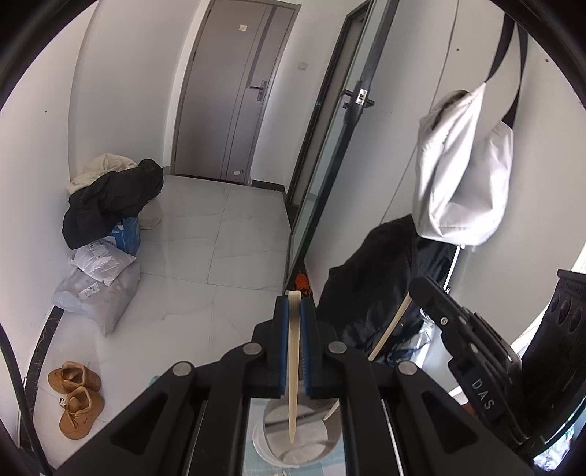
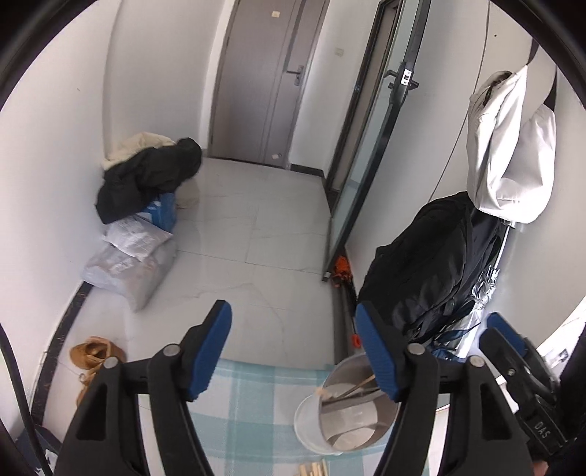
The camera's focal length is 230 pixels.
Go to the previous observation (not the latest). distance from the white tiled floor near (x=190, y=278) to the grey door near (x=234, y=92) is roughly 1735 millimeters
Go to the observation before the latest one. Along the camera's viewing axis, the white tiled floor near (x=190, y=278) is 1087 millimeters out.
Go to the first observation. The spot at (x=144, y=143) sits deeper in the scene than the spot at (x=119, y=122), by 459 millimeters.
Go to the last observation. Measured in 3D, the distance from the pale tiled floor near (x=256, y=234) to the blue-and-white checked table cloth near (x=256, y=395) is 1078 millimeters.
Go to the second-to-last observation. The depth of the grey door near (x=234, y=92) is 1689 millimeters.
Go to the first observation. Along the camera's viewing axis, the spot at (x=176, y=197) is 1704 millimeters out.
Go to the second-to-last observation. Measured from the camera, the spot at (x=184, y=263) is 1153 millimeters away.
